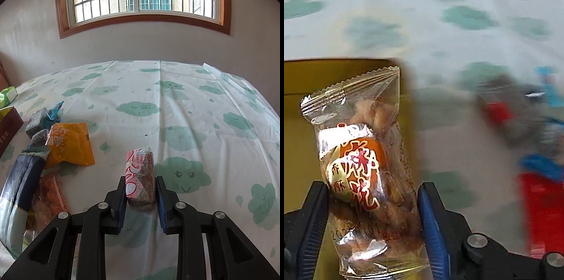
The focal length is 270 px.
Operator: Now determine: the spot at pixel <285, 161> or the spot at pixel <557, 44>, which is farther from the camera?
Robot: spot at pixel <557, 44>
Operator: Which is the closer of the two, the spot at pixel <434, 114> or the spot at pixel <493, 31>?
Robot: spot at pixel <434, 114>
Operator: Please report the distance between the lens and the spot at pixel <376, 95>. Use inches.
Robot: 4.8
